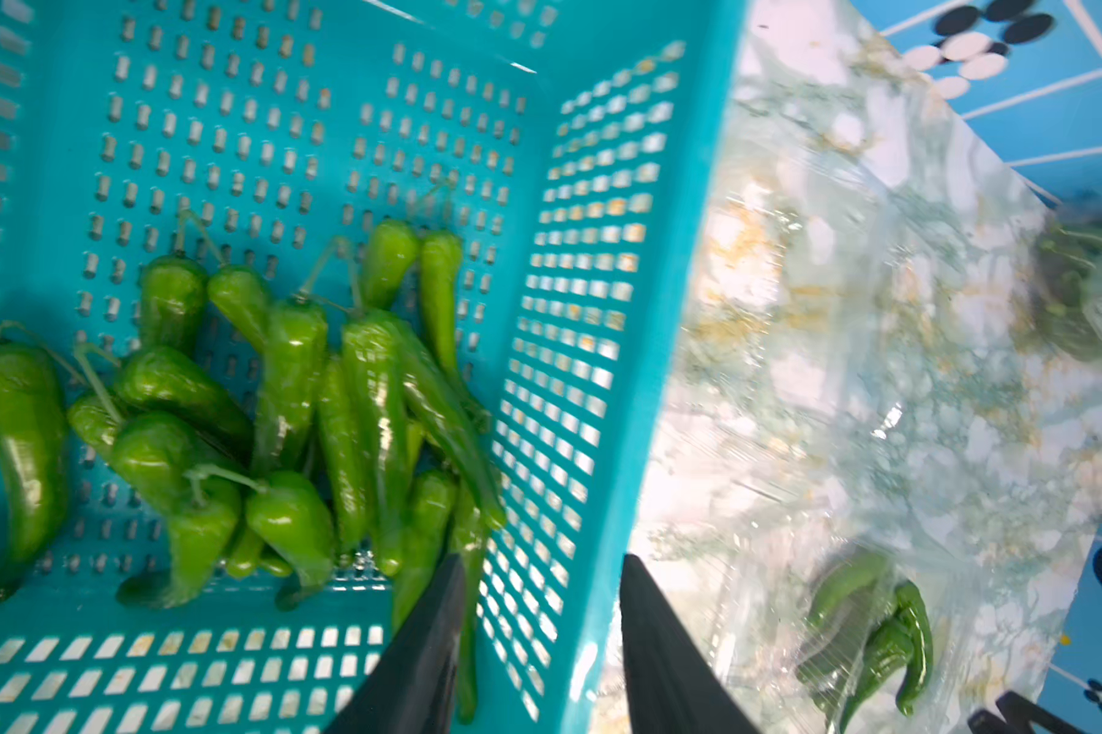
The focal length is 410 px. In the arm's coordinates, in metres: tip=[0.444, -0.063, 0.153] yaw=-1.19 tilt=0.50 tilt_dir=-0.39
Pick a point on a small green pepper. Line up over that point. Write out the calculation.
Small green pepper: at (434, 487)
Where the gripper would land: (454, 441)
Offset right in the image ≈ -0.009 m
Offset up in the image ≈ -0.023 m
Image right, in the arm's axes = (cos(yaw), sin(yaw)) = (cos(-1.19), sin(-1.19)) = (0.372, -0.928)
Image up, in the arm's axes = (-sin(yaw), cos(yaw)) = (0.928, 0.372)
Move = offset right * image right + offset up * image up = -0.009 * (0.372, -0.928) + (-0.023) * (0.928, 0.372) = (-0.025, 0.000) m
Target = tip + move = (0.444, -0.063) + (-0.025, 0.000) = (0.419, -0.063) m
Length of the move = sqrt((-0.025)^2 + 0.000^2) = 0.025 m
Lined up to begin with (within 0.02 m)? 0.025 >= 0.02, so no
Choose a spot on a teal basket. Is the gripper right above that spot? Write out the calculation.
Teal basket: at (283, 115)
Where the gripper would land: (454, 441)
Offset right in the image ≈ -0.067 m
Offset up in the image ≈ 0.138 m
Image right, in the arm's axes = (cos(yaw), sin(yaw)) = (cos(-1.19), sin(-1.19)) = (0.372, -0.928)
Image up, in the arm's axes = (-sin(yaw), cos(yaw)) = (0.928, 0.372)
Move = offset right * image right + offset up * image up = -0.067 * (0.372, -0.928) + 0.138 * (0.928, 0.372) = (0.103, 0.114) m
Target = tip + move = (0.444, -0.063) + (0.103, 0.114) = (0.547, 0.051) m
Length of the move = sqrt(0.103^2 + 0.114^2) = 0.154 m
Lined up (within 0.02 m)? 0.154 >= 0.02, so no
